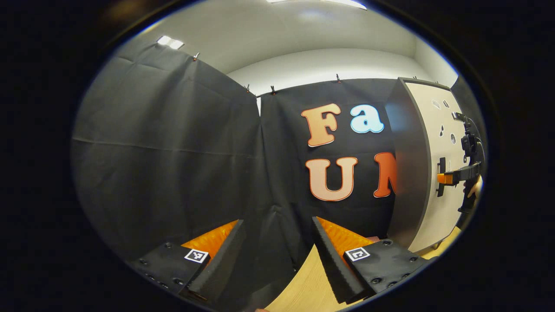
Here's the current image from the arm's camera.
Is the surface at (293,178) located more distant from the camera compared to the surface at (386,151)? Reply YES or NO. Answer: YES
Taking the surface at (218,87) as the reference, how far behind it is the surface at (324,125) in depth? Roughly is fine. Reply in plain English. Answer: Along the optical axis, the surface at (324,125) is offset behind the surface at (218,87) by 23 cm.
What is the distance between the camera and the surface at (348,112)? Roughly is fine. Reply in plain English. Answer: Seen from the camera, the surface at (348,112) lies at a depth of 82 cm.
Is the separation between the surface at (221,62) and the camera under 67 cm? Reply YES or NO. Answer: NO
